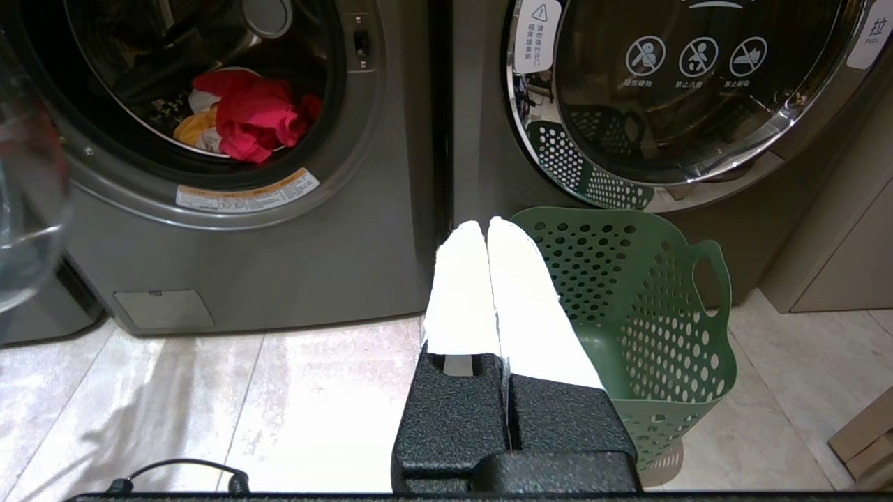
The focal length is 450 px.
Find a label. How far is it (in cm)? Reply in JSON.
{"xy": [249, 201], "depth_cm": 73.9}
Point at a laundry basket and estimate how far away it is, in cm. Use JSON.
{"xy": [621, 259], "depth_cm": 82.5}
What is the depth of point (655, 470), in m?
0.728
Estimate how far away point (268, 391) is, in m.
0.859
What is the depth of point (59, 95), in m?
0.620
